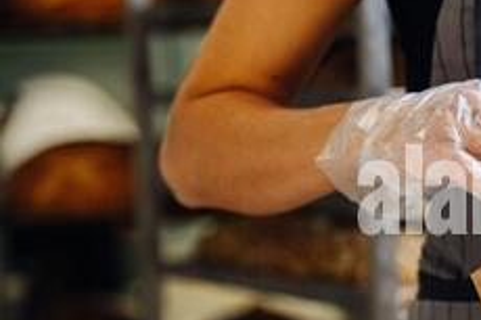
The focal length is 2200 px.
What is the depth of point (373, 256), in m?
2.45
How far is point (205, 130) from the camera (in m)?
1.58
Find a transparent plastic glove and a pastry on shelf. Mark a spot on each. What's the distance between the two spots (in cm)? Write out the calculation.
Transparent plastic glove: pixel (473, 145), depth: about 134.1 cm
Pastry on shelf: pixel (287, 249), depth: about 269.1 cm
Difference across the image: about 23.9 cm
Depth difference = 269.1 - 134.1 = 135.0 cm
Distance = sqrt(difference across the image^2 + depth difference^2) = sqrt(23.9^2 + 135.0^2) = 137.1 cm
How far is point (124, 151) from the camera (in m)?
3.29
